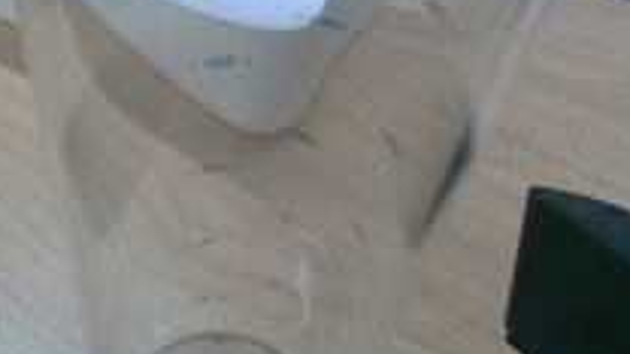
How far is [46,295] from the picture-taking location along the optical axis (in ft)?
0.615

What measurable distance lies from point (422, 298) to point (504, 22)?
163mm

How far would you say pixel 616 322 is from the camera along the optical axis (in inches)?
3.48

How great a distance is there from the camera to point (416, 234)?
0.219 meters

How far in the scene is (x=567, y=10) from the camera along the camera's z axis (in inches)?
13.15

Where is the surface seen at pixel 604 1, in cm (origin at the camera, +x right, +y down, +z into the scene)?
(13.5, -8.4, 34.3)

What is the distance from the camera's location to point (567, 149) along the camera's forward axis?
0.264 m

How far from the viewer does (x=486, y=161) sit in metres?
0.254

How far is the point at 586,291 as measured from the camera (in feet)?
0.304

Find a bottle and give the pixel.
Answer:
[277,189]

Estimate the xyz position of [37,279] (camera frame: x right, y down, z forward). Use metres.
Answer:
(-0.085, 0.032, 0.190)

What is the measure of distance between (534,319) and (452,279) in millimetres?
113

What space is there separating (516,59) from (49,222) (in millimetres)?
203

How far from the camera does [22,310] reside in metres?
0.183
